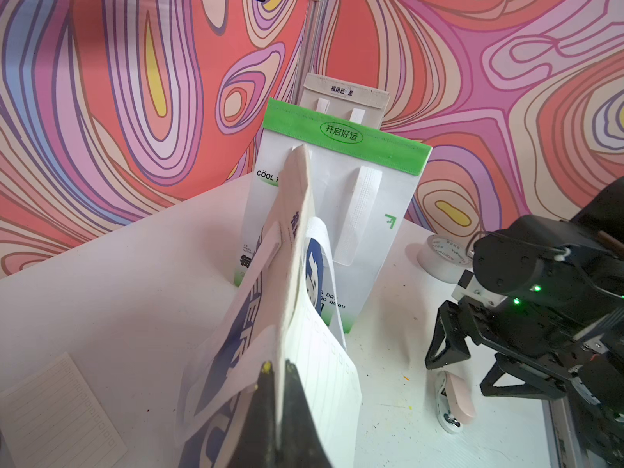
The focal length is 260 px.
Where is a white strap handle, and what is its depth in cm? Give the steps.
Location: (370, 176)
Edge pixels: (342, 264), (372, 168)
Span in the image = √((372 - 342)² + (264 - 168)²) = 101 px
Physical span ≈ 11.6 cm
Distance from the camera = focal length · physical span / span in the image = 260 · 11.6 / 101 = 29.9 cm
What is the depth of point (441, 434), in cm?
32.4
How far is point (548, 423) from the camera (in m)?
0.357
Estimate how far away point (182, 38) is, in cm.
47.5
